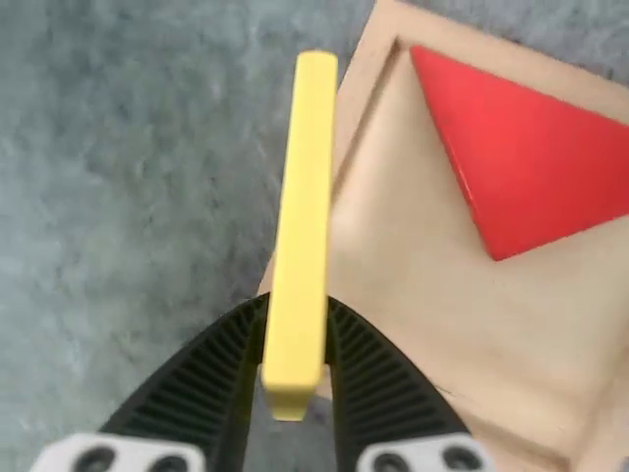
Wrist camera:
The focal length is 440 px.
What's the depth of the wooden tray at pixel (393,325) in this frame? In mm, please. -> 141 mm.
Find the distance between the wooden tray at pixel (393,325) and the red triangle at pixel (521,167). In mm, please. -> 60 mm.
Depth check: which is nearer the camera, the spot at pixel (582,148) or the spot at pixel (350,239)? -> The spot at pixel (582,148).
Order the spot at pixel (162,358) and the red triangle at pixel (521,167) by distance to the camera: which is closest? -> The red triangle at pixel (521,167).
